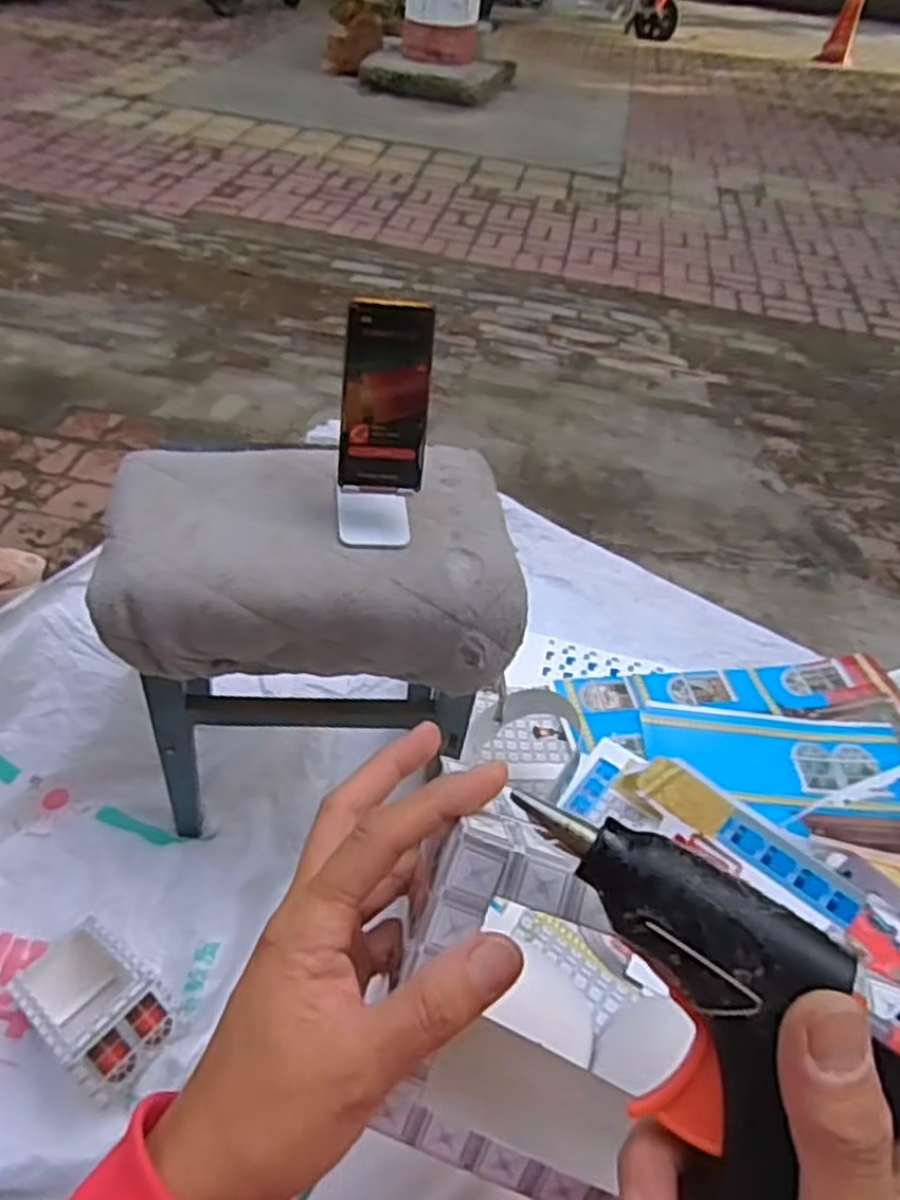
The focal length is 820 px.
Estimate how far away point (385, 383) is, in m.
0.701
